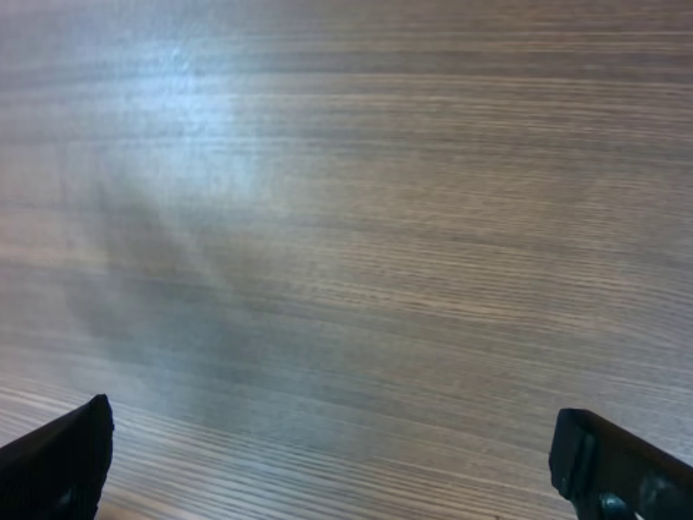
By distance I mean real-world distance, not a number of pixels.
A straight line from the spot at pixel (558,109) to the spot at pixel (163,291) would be 0.31m long.
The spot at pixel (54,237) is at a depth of 0.39m.
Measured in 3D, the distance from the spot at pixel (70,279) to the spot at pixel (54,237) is 0.04m.
